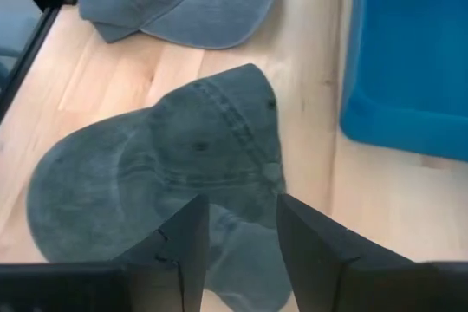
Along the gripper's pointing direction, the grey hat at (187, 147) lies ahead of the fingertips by 11 cm.
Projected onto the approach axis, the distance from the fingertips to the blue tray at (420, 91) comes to 16 cm.
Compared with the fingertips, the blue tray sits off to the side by 17 cm right.
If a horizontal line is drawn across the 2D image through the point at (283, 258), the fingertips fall above it.
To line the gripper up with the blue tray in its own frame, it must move 2 cm up.
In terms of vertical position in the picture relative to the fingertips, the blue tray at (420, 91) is further up.
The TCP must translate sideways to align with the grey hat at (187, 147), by 4 cm left.
